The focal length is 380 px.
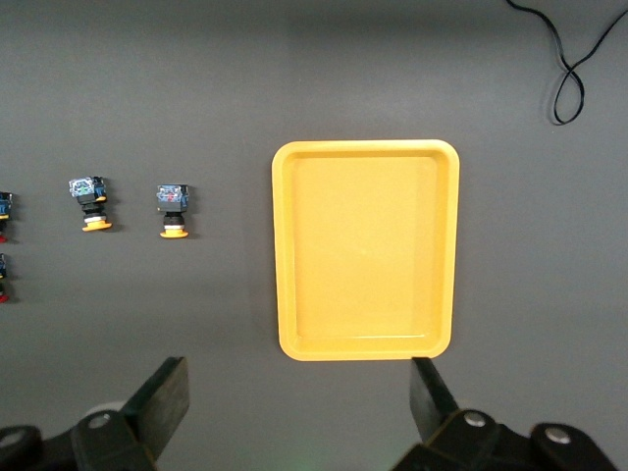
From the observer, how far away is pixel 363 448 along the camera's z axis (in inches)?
25.88

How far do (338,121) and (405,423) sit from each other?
512mm

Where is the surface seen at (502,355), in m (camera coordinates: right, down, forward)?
(0.307, 0.196, 0.622)

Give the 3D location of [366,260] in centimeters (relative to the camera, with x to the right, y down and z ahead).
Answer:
(7.7, 3.7, 59.2)

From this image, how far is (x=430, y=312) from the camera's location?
0.61 m

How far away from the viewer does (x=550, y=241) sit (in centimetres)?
58.5

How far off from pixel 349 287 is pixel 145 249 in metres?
0.33

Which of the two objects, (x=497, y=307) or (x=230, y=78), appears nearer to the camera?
(x=230, y=78)

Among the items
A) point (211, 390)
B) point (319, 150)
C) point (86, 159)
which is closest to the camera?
point (319, 150)

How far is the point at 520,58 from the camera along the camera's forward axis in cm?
53.6

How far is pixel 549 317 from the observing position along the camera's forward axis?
608 mm

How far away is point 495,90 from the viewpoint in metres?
0.55

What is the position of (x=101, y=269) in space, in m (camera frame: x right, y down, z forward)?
(-0.344, 0.052, 0.603)

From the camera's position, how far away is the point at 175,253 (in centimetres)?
59.7

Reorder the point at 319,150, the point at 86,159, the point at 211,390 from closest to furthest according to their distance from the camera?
the point at 319,150, the point at 86,159, the point at 211,390

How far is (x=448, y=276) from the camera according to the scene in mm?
572

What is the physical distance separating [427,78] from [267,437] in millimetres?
635

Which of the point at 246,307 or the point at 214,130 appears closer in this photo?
the point at 214,130

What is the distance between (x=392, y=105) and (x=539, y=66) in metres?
0.22

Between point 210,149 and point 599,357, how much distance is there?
70.8 centimetres

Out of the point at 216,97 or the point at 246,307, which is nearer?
the point at 216,97

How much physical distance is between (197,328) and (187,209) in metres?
0.20

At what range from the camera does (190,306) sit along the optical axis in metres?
0.61
